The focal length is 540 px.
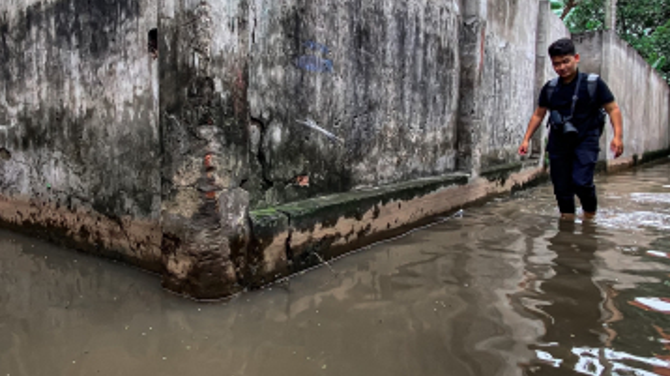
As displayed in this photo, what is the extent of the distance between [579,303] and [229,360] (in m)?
1.66

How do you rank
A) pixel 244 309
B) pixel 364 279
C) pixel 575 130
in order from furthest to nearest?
pixel 575 130 → pixel 364 279 → pixel 244 309

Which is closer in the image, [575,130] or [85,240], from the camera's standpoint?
[85,240]

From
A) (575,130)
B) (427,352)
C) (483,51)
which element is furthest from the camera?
(483,51)

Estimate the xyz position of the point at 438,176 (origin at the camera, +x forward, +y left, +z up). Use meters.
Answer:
(4.99, -0.92, 0.11)

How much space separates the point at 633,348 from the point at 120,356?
1.92 meters

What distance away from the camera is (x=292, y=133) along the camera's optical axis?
3.14 m

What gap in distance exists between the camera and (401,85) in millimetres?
4322

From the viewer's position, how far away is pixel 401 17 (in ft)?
14.0

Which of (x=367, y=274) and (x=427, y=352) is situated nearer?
(x=427, y=352)

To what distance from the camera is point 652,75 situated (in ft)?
43.9

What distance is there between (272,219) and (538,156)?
609 cm

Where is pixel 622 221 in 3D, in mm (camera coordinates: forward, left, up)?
(4775, -2383, -266)

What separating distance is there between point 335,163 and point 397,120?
37.4 inches

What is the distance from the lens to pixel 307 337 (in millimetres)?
2206

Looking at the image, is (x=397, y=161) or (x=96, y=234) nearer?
(x=96, y=234)

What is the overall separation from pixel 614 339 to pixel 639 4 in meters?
18.6

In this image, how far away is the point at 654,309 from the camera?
103 inches

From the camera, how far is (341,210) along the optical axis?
3.41 m

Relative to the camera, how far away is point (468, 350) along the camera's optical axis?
6.96ft

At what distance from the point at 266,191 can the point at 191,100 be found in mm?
719

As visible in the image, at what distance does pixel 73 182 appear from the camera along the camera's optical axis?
11.0 ft

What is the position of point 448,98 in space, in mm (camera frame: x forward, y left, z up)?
(5156, -1054, 860)
